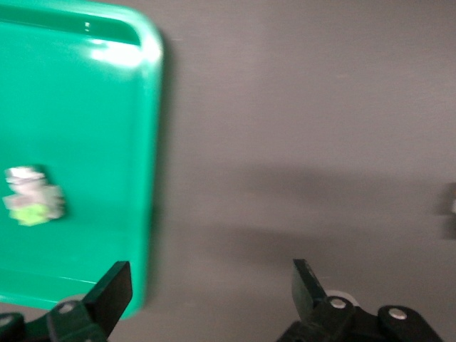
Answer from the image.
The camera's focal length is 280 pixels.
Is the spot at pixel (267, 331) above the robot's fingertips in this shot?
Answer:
no
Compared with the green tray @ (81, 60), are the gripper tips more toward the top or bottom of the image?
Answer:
bottom
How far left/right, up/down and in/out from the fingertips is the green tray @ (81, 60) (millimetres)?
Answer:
143 millimeters to the left; 168 millimeters up; 132 millimeters forward
